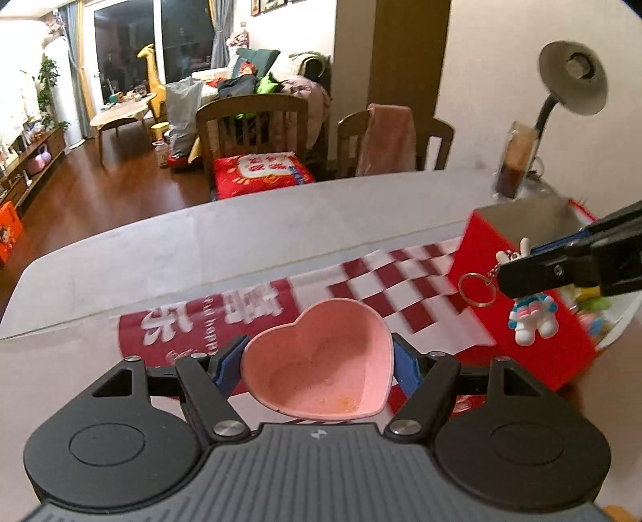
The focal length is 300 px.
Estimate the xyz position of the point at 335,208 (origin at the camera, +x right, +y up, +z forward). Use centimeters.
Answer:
(3.0, 9.5, 46.7)

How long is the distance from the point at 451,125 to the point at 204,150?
94.6 centimetres

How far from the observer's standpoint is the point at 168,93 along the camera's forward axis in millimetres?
1728

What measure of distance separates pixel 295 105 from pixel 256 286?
952mm

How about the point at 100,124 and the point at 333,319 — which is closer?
the point at 333,319

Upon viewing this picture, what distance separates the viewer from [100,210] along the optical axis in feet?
5.75

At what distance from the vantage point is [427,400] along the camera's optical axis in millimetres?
69

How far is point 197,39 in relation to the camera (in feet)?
9.88

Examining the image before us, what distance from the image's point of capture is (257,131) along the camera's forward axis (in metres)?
1.50

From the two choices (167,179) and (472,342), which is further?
(167,179)

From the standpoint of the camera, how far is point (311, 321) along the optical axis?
15.2 centimetres

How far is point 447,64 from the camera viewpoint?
0.86 m

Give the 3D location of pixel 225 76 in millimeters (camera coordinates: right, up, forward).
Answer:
(-1148, 2417, 3097)

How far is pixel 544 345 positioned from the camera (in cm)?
21.6

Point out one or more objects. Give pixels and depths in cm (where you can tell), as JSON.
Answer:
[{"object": "red-and-white cloth", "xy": [401, 288], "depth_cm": 33.3}, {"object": "desk lamp", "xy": [569, 76]}, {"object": "pink heart-shaped bowl", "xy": [321, 361], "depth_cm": 14.6}, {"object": "red box", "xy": [478, 245], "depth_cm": 29.2}]

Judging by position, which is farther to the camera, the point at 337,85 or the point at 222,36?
the point at 222,36

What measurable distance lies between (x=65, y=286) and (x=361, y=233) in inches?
17.56

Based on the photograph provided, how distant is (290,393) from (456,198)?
0.52m
